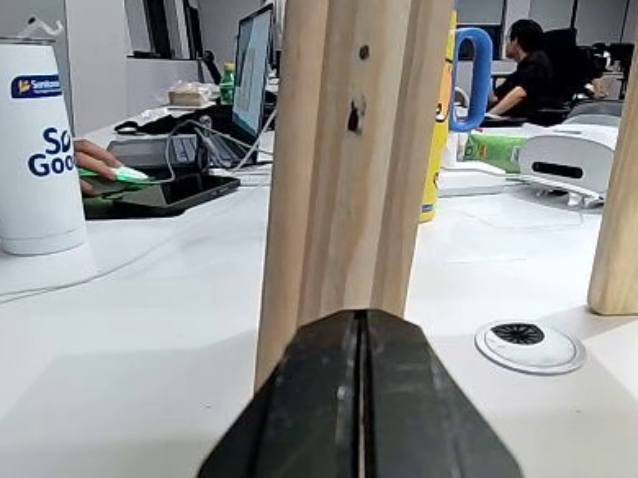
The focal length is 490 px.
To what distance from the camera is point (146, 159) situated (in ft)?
2.77

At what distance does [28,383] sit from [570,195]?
549 millimetres

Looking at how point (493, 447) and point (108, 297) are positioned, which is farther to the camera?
point (108, 297)

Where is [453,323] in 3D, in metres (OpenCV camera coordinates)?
(0.083, 0.052, 0.295)

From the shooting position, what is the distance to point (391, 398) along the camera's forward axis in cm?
6.4

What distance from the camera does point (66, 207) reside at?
1.491ft

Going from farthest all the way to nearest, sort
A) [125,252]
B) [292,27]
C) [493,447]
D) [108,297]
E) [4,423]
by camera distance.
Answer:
[125,252], [108,297], [4,423], [292,27], [493,447]

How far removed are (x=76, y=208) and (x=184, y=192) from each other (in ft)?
0.61

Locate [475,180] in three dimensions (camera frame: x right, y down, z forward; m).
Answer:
(0.198, -0.073, 0.623)

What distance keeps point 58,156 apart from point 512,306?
1.257ft

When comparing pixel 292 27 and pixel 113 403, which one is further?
pixel 113 403

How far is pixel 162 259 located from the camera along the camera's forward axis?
16.69 inches

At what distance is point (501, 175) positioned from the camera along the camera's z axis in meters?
0.64

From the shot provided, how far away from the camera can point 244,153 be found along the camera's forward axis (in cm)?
84.5

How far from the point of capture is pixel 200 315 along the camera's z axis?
12.61 inches

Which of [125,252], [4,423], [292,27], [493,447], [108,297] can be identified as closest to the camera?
[493,447]

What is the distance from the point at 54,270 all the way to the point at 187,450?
26.4cm

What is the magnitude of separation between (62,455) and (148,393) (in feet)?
0.15

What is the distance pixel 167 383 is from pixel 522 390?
17.5 cm

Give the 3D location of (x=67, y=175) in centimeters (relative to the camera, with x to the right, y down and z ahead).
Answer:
(-21.5, -5.2, 45.3)

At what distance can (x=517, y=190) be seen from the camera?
2.073ft

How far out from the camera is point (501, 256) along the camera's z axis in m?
0.41

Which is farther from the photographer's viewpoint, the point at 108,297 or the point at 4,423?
the point at 108,297
